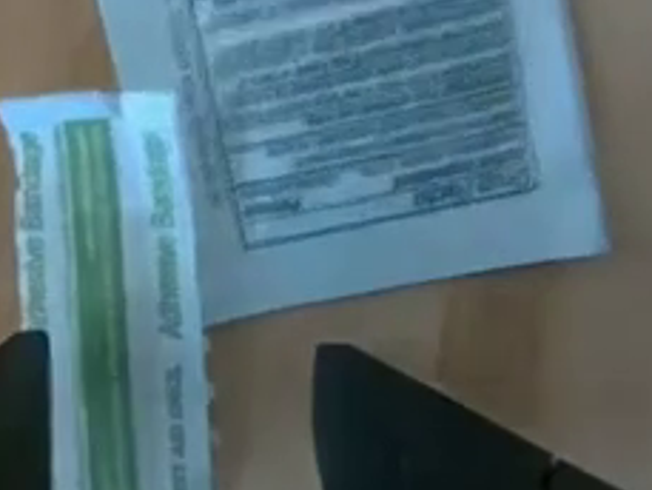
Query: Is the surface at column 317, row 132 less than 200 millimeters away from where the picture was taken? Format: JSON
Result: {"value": true}
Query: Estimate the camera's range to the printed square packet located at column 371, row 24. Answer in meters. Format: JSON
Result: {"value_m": 0.108}
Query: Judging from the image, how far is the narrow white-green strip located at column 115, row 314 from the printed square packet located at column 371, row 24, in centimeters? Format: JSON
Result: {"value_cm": 4.6}
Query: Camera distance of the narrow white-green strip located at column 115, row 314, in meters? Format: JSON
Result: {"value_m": 0.112}
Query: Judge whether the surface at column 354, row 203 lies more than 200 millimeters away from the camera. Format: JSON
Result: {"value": false}
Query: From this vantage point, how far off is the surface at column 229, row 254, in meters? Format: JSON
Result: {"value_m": 0.112}
